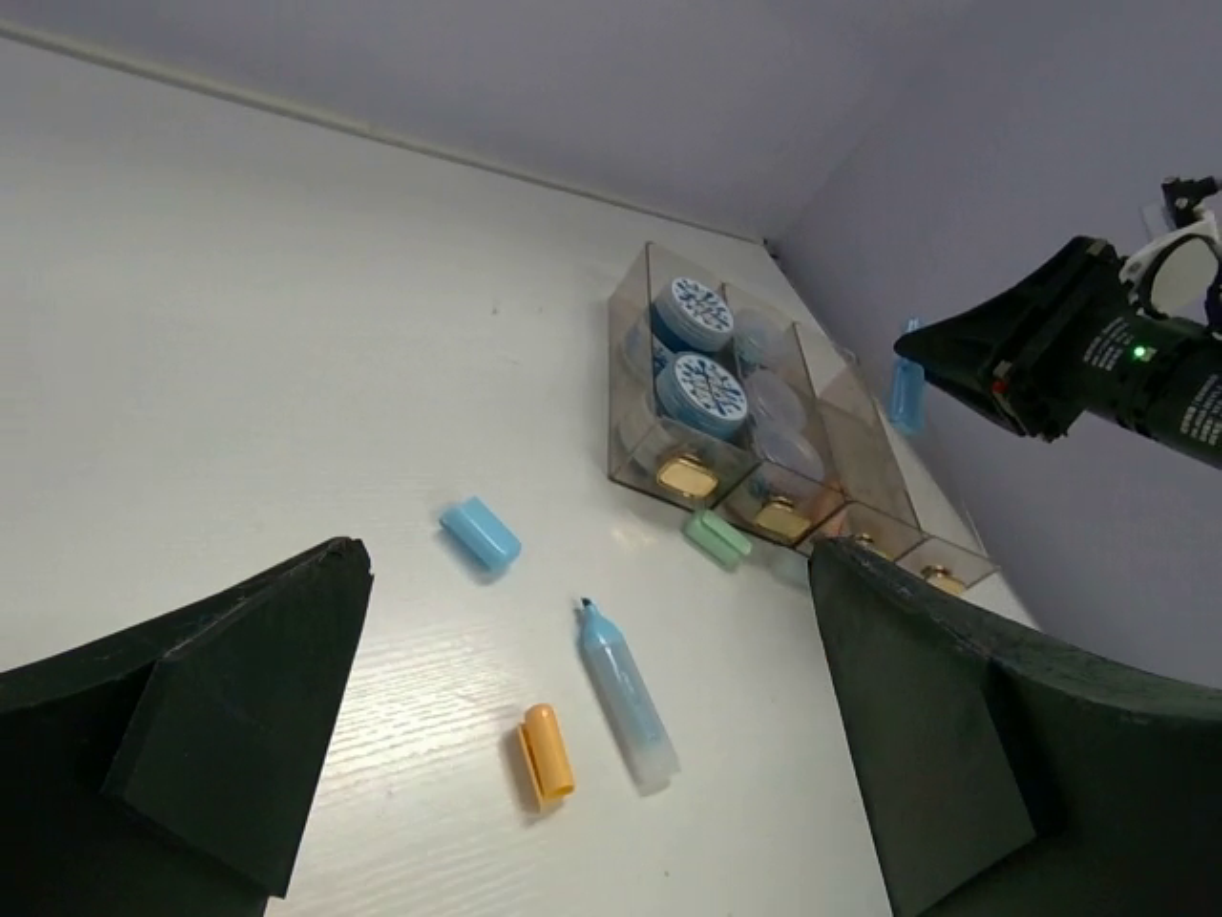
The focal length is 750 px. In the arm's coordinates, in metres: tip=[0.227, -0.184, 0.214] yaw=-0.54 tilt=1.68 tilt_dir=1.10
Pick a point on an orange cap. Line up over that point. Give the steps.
Orange cap: pixel (545, 753)
Going straight down, the gripper lands at: (321, 864)
Offset right in the picture ≈ 0.080 m
Offset up in the picture ≈ 0.055 m
Picture right, in the arm's axes = (cos(yaw), sin(yaw)) = (cos(-0.54), sin(-0.54)) = (0.858, -0.514)
Picture up, in the arm's axes = (-sin(yaw), cos(yaw)) = (0.514, 0.858)
Move = offset right × picture right + offset up × picture up = 0.080 × (0.858, -0.514) + 0.055 × (0.514, 0.858) = (0.097, 0.006) m
Target = tip + move = (0.227, -0.184) + (0.097, 0.006) = (0.324, -0.178) m
Distance to move = √(0.097² + 0.006²) = 0.097 m
Lined up before the move (within 0.02 m)? 0.097 ≥ 0.02, so no
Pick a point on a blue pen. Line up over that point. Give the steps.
Blue pen: pixel (617, 679)
Going straight down, the gripper lands at: (321, 864)
Offset right in the picture ≈ 0.120 m
Offset up in the picture ≈ 0.107 m
Picture right, in the arm's axes = (cos(yaw), sin(yaw)) = (cos(-0.54), sin(-0.54)) = (0.858, -0.514)
Picture up, in the arm's axes = (-sin(yaw), cos(yaw)) = (0.514, 0.858)
Move = offset right × picture right + offset up × picture up = 0.120 × (0.858, -0.514) + 0.107 × (0.514, 0.858) = (0.158, 0.030) m
Target = tip + move = (0.227, -0.184) + (0.158, 0.030) = (0.385, -0.154) m
Distance to move = √(0.158² + 0.030²) = 0.161 m
Lined up before the move (within 0.02 m)? 0.161 ≥ 0.02, so no
